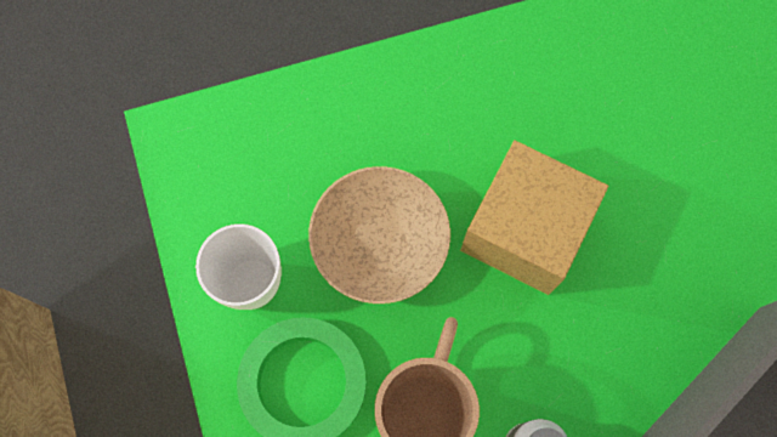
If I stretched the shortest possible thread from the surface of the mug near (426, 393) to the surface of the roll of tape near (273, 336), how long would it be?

1.4 cm

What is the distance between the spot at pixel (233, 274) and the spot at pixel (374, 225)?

13.5 cm

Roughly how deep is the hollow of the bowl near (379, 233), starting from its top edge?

4.0 cm

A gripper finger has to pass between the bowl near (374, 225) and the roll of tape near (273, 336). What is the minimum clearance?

3.1 cm

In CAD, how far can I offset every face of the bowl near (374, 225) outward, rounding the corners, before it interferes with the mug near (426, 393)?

3.5 cm

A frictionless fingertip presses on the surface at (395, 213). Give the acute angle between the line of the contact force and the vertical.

40 deg

